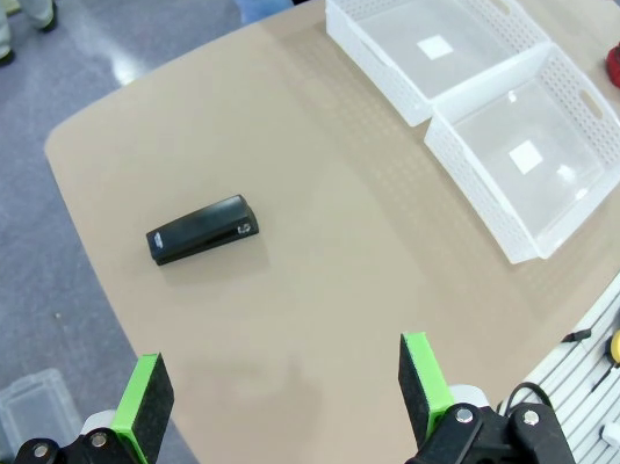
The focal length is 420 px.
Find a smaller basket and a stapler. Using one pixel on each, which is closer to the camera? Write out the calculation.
Smaller basket: at (365, 55), depth: about 49.5 cm
Stapler: at (204, 230), depth: about 43.0 cm
Depths: 43.0 < 49.5
Closer: stapler
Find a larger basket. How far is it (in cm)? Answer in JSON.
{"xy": [470, 194], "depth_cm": 45.6}
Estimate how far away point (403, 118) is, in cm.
50.9
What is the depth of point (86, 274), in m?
1.41
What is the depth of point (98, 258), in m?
0.47
